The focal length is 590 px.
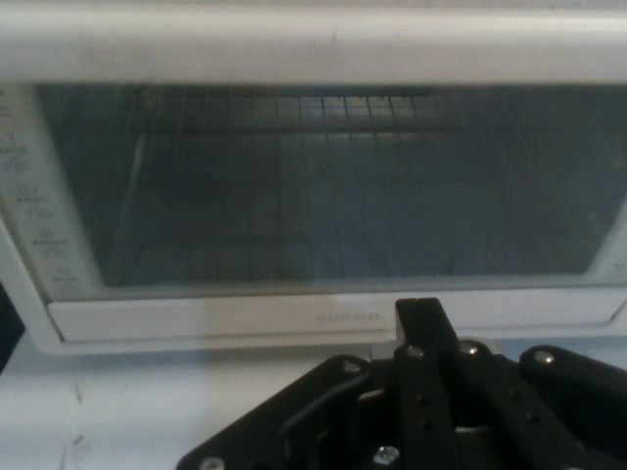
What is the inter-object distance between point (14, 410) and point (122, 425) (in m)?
0.076

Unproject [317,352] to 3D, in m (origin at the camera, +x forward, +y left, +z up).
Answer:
(0.456, -0.003, -0.091)

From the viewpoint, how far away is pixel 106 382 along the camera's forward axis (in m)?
0.432

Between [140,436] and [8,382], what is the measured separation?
0.108 metres

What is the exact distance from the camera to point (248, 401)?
0.427 m

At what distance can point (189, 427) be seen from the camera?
41.3 centimetres

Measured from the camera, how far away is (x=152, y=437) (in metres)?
0.407

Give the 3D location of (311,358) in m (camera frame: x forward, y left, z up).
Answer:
(0.452, 0.002, -0.095)

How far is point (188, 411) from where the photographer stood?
1.379ft

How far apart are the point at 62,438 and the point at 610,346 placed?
414 mm

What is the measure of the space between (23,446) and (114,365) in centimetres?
7.7

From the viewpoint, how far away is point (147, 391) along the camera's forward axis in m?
0.429

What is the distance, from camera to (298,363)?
0.449 m

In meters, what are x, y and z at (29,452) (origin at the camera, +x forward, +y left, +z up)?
(0.394, 0.188, -0.145)

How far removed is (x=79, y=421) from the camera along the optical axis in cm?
41.1

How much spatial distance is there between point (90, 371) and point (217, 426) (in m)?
0.104

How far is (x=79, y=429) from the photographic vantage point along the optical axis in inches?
16.06
